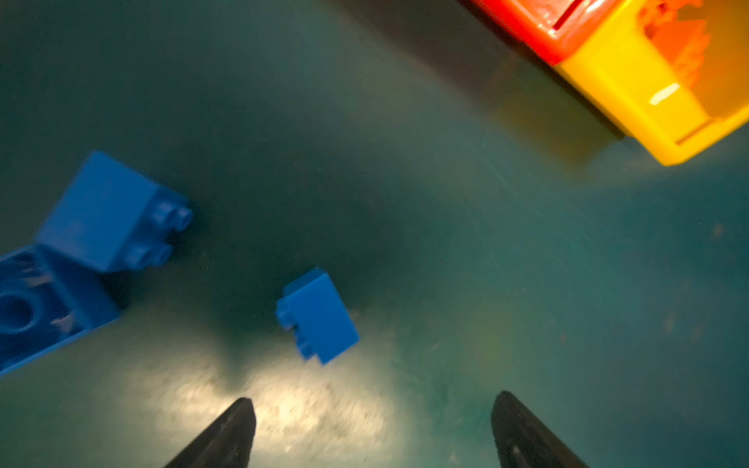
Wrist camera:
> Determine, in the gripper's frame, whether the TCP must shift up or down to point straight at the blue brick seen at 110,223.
up
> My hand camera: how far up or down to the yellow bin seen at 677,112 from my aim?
8.8 centimetres up
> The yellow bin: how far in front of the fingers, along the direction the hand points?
10.5 centimetres
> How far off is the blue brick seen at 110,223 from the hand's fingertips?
10.3 centimetres
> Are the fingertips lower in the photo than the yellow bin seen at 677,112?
yes
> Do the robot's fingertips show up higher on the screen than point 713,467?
yes
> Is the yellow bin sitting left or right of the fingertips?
right
